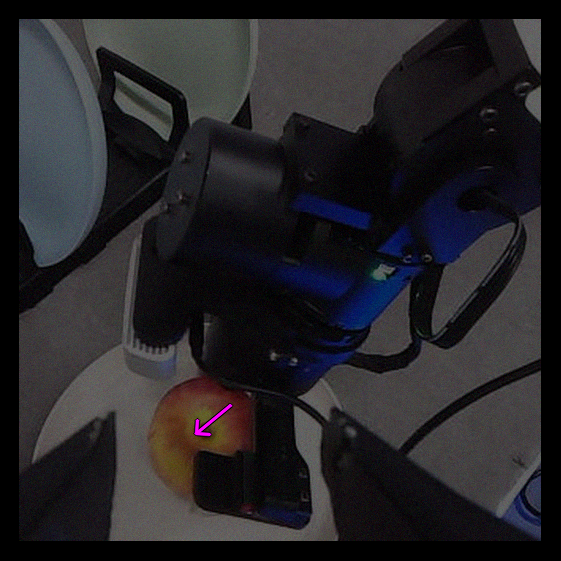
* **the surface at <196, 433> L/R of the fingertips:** left
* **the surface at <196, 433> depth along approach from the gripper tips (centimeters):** 25
